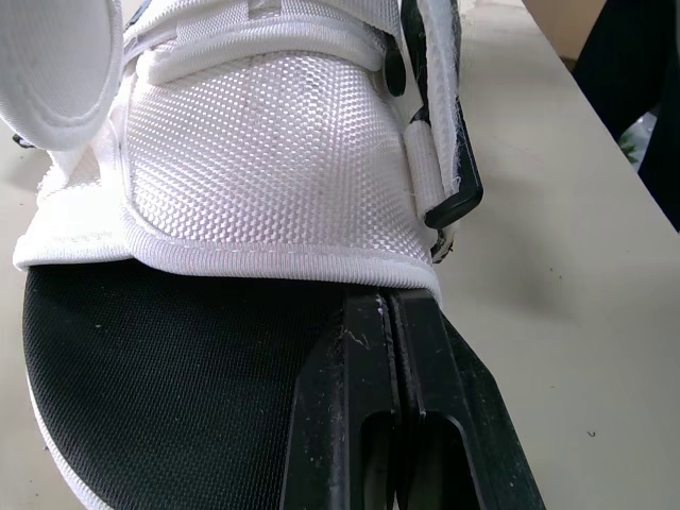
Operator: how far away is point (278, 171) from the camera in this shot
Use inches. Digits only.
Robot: 3.3
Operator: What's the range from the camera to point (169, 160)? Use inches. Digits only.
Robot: 3.6
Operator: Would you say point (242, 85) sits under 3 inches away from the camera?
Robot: No.
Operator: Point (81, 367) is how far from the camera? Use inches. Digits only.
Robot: 3.6
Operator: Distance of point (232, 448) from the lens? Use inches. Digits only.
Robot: 3.2
